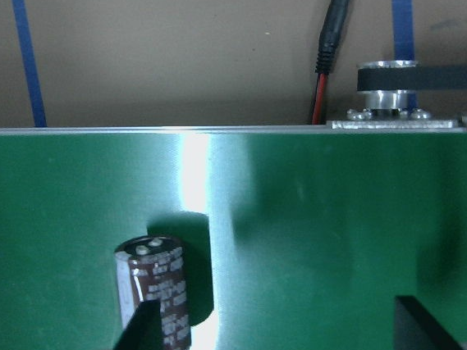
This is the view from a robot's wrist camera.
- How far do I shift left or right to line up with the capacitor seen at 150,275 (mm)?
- Maybe 55 mm to the left.
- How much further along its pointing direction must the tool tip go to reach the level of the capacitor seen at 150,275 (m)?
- Looks like 0.010 m.
